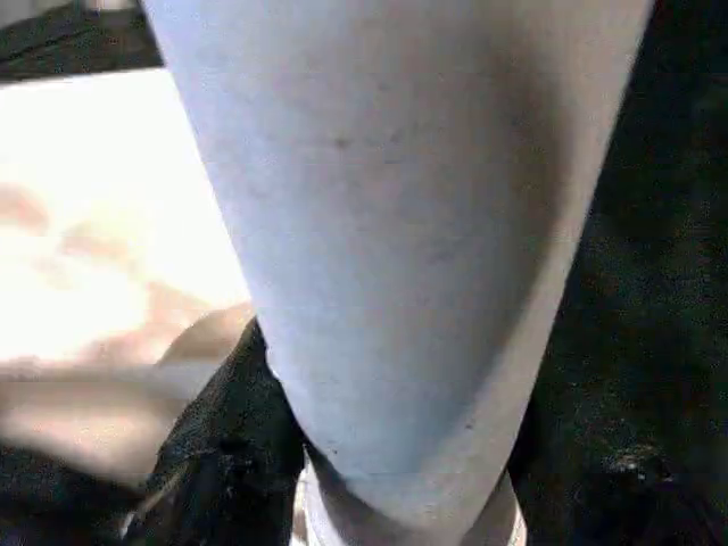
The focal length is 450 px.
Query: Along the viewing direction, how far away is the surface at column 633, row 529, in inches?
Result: 2.3 in.
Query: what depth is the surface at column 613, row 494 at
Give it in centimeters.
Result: 6.2 cm.
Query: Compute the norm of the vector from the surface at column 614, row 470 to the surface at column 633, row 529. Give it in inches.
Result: 0.3 in.
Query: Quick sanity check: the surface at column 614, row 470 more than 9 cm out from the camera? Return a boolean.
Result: False
